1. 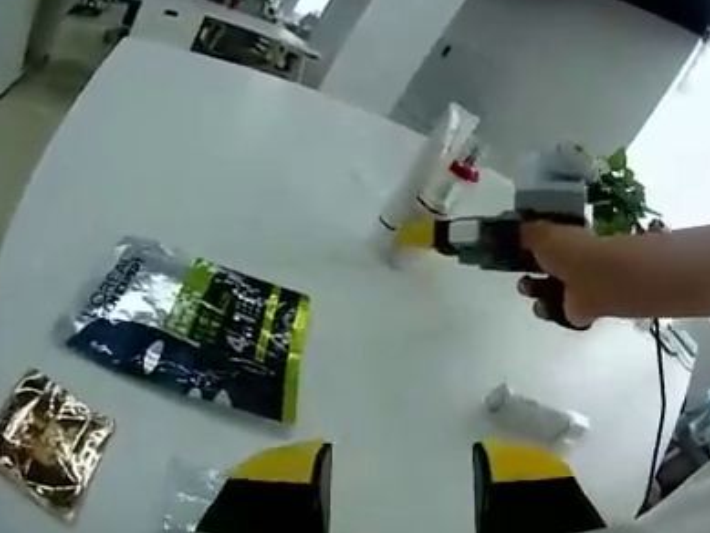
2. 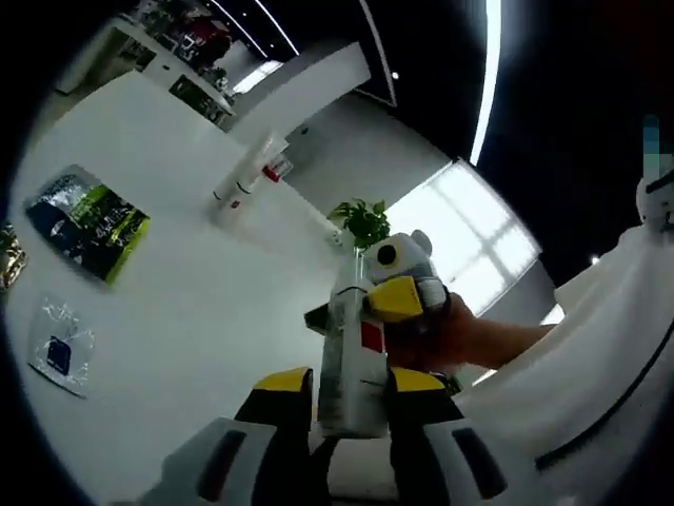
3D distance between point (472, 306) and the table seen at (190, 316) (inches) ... 107.0
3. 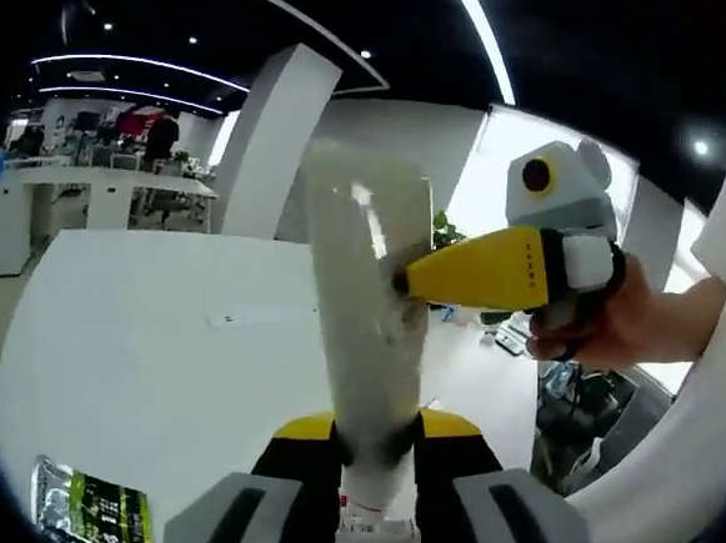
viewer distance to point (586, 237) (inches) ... 2.9
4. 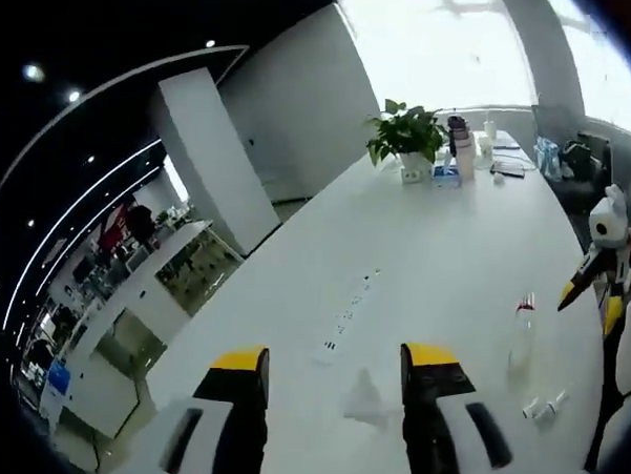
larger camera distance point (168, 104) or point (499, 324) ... point (168, 104)
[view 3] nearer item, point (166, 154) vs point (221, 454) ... point (221, 454)
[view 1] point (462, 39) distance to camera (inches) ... 121.9
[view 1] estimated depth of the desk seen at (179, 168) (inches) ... 14.9
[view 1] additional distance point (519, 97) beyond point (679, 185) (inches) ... 35.1
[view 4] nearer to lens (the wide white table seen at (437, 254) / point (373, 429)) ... point (373, 429)
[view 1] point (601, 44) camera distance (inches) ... 84.8
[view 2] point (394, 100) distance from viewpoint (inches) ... 103.3
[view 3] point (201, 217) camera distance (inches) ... 113.4
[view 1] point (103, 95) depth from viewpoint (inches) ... 16.6
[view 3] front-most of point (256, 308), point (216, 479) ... point (216, 479)
